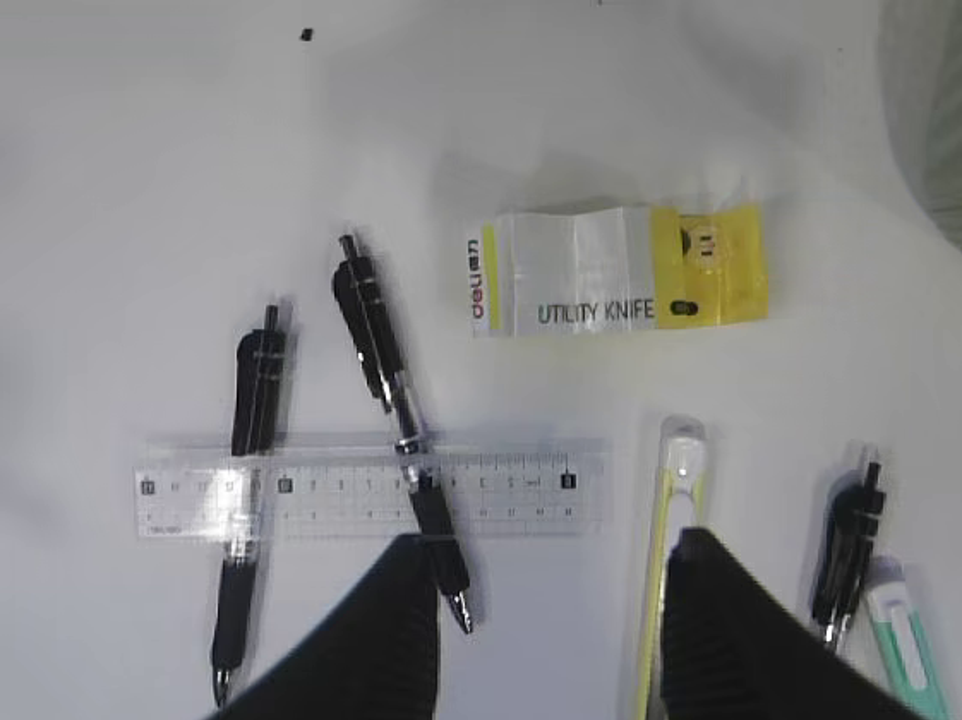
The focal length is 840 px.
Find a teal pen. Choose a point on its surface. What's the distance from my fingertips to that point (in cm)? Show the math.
Where the fingertips would meet: pixel (543, 556), depth ≈ 12.1 cm
Teal pen: pixel (897, 626), depth ≈ 28.3 cm
Forward = object depth - fingertip depth = 28.3 - 12.1 = 16.2 cm
Right of the fingertips ≈ 11.7 cm
Down from the fingertips ≈ 5.7 cm
Straight-line distance = √(forward² + right² + down²) = √(16.2² + 11.7² + 5.7²) = 20.8 cm
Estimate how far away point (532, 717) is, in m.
0.31
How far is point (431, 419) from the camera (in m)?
0.30
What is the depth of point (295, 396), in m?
0.31
